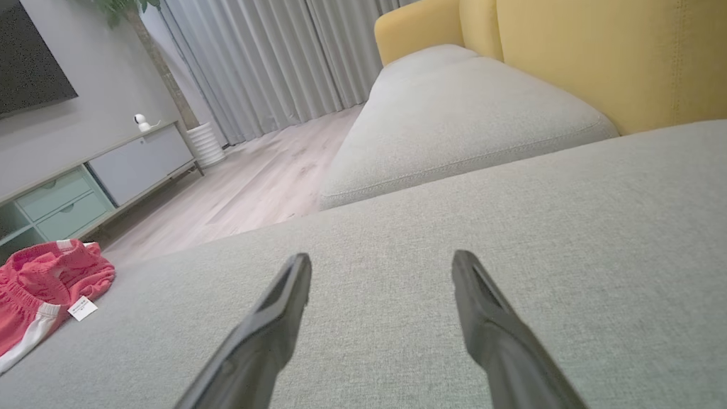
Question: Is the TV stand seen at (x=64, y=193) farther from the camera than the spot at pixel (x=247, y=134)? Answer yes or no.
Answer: no

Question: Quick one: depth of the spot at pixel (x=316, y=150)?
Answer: 8.4 feet from the camera.

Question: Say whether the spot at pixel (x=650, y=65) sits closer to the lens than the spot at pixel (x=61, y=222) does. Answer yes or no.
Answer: yes

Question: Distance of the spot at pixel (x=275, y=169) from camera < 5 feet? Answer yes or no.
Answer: no

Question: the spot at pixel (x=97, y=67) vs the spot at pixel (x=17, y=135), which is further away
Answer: The spot at pixel (x=97, y=67) is the more distant one.

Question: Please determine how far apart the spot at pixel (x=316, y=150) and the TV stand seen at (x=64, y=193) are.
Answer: Just about 4.9 feet.

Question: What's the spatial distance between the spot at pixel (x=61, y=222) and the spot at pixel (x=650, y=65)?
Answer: Approximately 8.3 feet.

